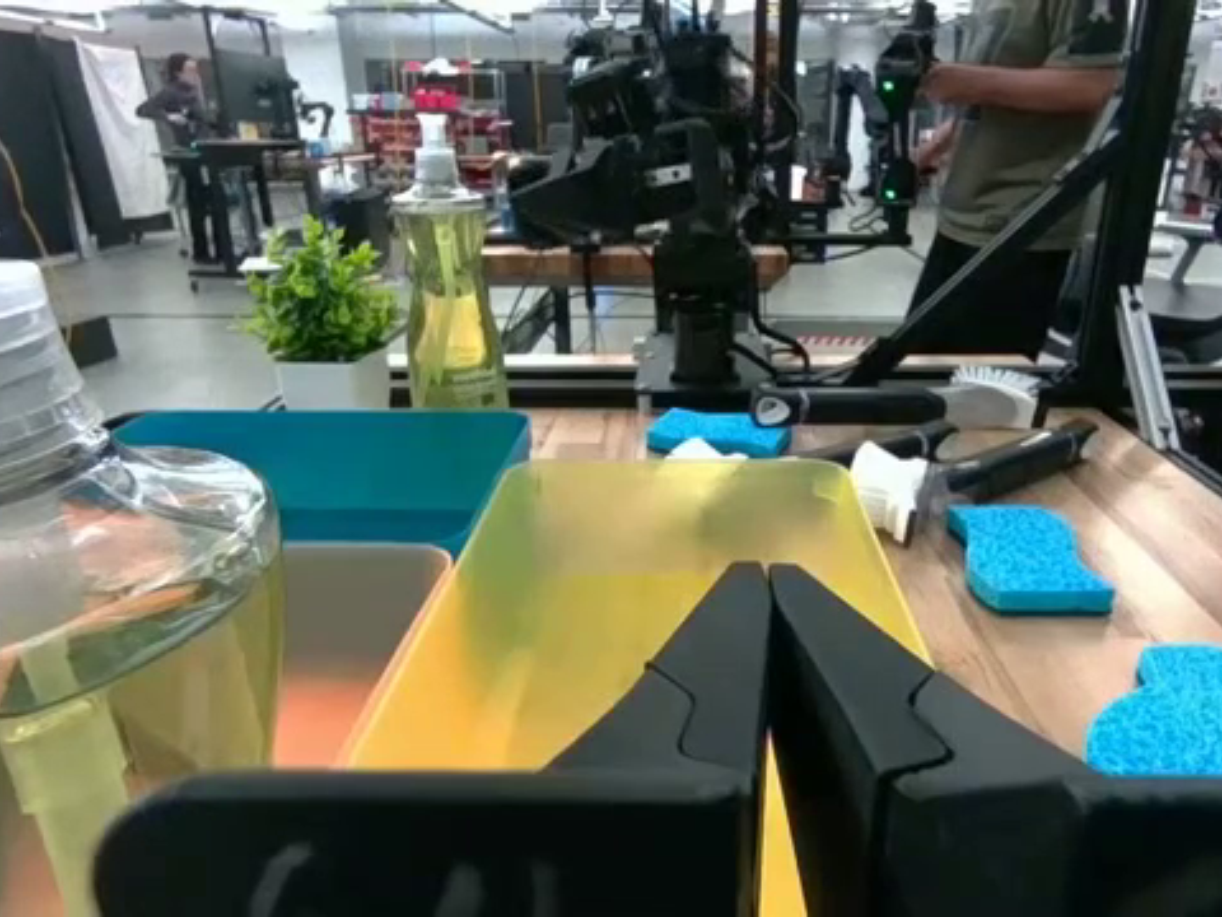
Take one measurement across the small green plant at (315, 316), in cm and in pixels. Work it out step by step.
True span ≈ 10.1 cm
Edges: (294, 359), (346, 254)
Span in the image = sqrt((346 - 294)^2 + (359 - 254)^2) = 117 px
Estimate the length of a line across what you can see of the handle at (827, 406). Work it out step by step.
True span ≈ 17.8 cm
Edges: (752, 406), (945, 406)
Span in the image = 945 - 752 = 193 px
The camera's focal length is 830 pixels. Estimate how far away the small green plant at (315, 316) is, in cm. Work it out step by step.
Distance from the camera = focal length * true span / span in the image = 830 * 10.1 / 117 = 71.6 cm
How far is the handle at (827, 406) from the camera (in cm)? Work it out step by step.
Distance from the camera = focal length * true span / span in the image = 830 * 17.8 / 193 = 76.5 cm
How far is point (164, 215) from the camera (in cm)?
408.2
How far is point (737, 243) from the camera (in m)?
0.694
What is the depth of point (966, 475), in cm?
59.8
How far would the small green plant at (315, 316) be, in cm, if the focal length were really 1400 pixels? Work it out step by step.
Distance from the camera = focal length * true span / span in the image = 1400 * 10.1 / 117 = 120.9 cm
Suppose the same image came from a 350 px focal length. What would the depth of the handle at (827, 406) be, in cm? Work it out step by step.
Distance from the camera = focal length * true span / span in the image = 350 * 17.8 / 193 = 32.3 cm
